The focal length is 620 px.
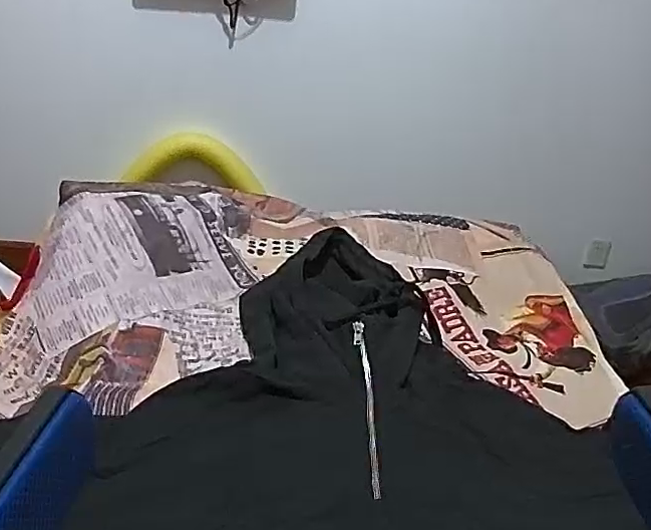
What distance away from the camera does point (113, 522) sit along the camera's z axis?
1.317ft

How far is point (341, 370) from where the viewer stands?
576mm

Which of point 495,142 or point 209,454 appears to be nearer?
point 209,454

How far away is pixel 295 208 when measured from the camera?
0.946 metres

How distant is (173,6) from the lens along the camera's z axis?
1.402 m

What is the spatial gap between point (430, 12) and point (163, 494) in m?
1.378

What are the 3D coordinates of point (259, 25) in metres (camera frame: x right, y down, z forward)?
(-0.169, -0.591, 1.448)

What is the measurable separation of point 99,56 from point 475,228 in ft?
3.449

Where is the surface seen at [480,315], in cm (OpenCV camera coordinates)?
(20.9, 7.0, 81.3)

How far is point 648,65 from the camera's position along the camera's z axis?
158.1 cm

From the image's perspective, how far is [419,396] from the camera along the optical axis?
568 mm

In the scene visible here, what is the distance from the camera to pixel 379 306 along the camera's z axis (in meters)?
0.670

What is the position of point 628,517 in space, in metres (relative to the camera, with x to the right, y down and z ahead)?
(0.243, 0.211, 0.430)

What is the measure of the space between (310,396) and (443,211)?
49.08 inches

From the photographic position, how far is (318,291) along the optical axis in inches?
27.28

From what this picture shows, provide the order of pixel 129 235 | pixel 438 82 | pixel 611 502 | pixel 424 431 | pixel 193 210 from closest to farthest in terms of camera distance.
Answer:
pixel 611 502
pixel 424 431
pixel 129 235
pixel 193 210
pixel 438 82

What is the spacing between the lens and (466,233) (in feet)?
3.105

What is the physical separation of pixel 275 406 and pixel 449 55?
4.100 feet

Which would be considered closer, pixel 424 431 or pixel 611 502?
pixel 611 502

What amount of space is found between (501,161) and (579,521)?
4.466ft

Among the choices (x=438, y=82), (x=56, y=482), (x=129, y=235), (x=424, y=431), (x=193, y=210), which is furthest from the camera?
(x=438, y=82)

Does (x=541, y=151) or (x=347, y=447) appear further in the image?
(x=541, y=151)

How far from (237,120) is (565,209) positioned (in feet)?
3.257
